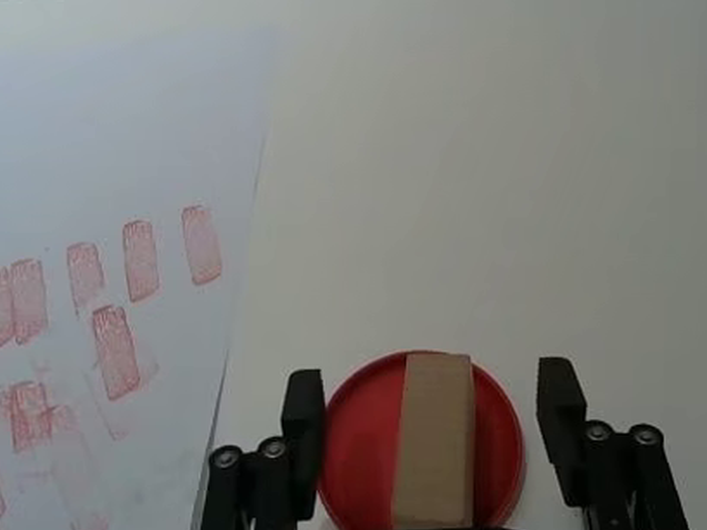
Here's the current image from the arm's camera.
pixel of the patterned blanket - not visible
the small light-tan wooden stamp block depth estimate - 19 centimeters
the point at (66,40) distance to camera - 39 centimeters
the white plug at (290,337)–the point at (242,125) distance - not in this picture
the point at (611,45) distance to camera - 32 centimeters
